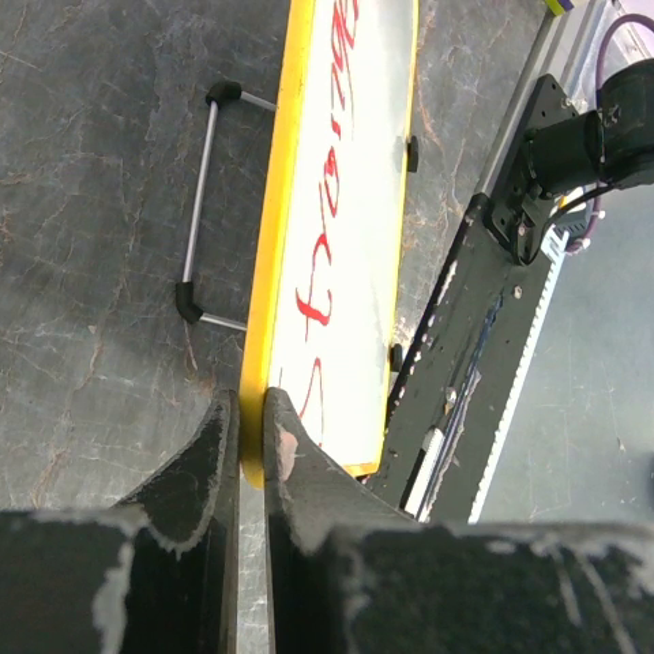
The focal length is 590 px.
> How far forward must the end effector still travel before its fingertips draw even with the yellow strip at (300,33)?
approx. 0.080 metres
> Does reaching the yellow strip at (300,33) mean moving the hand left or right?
right
